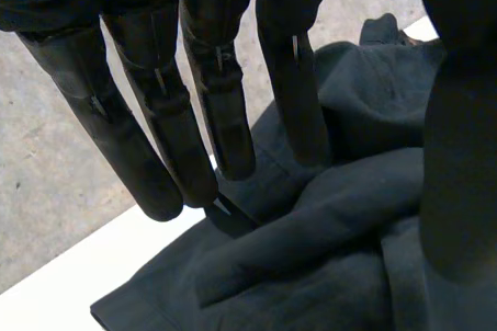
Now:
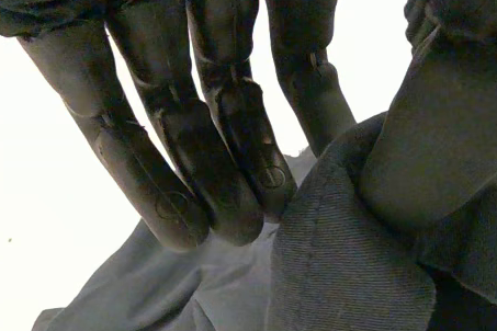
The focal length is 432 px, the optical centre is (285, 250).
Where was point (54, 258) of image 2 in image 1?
[66, 213]
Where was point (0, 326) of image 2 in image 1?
out of view
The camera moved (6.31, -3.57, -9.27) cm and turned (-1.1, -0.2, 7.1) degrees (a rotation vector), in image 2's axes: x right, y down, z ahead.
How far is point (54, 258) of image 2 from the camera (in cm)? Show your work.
Same point in image 1: (66, 213)
Lens distortion: small
Without the rotation = (66, 213) rotated by (1.1, 0.2, -7.1) degrees = (64, 232)
Shift in y = 232 − 258 = -26 px
Pixels from centre = 232 − 250 = -18 px
Depth = (focal length × move down − pixels from centre × move ahead) ÷ shift = (432 × (-3.57) − (-18) × (-9.27)) ÷ (-26) = (-1542.24 − 166.86) ÷ (-26) = -1709.1 ÷ (-26) = 65.7 cm
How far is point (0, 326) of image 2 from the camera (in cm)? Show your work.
Same point in image 1: out of view, so can't triangulate
Estimated depth ≈ 63.8 cm
